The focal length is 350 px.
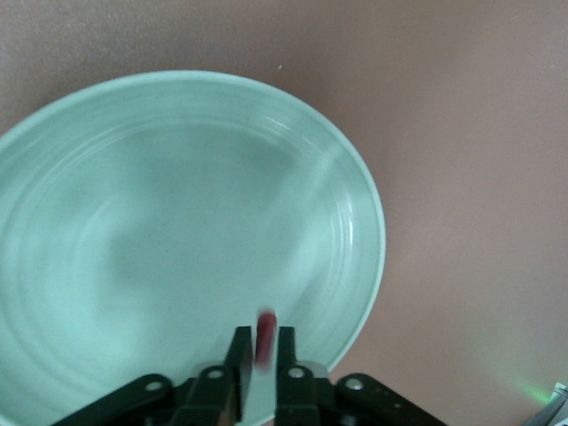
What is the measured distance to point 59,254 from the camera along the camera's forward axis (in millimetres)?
149

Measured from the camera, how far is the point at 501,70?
217mm

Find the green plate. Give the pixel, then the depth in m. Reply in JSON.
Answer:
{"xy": [106, 177], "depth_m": 0.146}

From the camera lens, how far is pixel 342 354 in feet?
0.676

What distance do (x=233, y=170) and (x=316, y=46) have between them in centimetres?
7.3

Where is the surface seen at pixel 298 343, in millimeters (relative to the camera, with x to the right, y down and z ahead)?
(7, 77, 209)

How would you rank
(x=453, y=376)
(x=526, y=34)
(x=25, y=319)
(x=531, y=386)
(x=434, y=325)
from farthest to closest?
(x=531, y=386) > (x=453, y=376) > (x=434, y=325) > (x=526, y=34) > (x=25, y=319)

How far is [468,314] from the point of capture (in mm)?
288

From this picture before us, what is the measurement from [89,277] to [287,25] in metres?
0.149

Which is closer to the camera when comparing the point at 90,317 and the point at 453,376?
the point at 90,317

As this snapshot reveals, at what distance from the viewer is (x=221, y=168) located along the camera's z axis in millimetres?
163

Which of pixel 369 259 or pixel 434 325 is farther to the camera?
pixel 434 325

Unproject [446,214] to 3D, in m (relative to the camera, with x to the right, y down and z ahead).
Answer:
(0.112, -0.002, 0.239)

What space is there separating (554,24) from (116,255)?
296 mm

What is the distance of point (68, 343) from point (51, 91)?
113mm

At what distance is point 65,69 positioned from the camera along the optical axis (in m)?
0.133

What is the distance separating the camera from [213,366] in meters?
0.120

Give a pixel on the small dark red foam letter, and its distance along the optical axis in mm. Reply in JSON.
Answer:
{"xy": [264, 337], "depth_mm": 149}

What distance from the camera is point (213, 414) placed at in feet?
0.294
